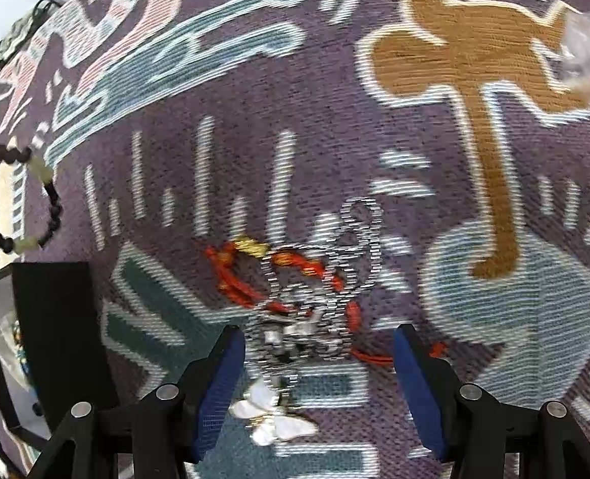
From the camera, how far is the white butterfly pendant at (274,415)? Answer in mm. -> 127 millimeters
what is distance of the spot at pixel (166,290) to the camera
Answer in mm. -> 146 millimeters
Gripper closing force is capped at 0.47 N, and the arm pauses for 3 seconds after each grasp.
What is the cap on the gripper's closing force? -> The closing force is capped at 0.47 N.
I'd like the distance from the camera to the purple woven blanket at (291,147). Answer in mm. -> 134 millimeters
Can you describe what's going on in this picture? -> Two dark gripper fingers are positioned over a small heap of silver chain and a red-orange cord on a patterned cloth, with a black open box and part of a beaded strand at the left.
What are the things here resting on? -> A patterned woven cloth
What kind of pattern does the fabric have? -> It has woven shapes in teal, brown and pink with pale striped outlines, along with short pale dashes.
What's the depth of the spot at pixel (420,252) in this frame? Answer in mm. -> 118 millimeters
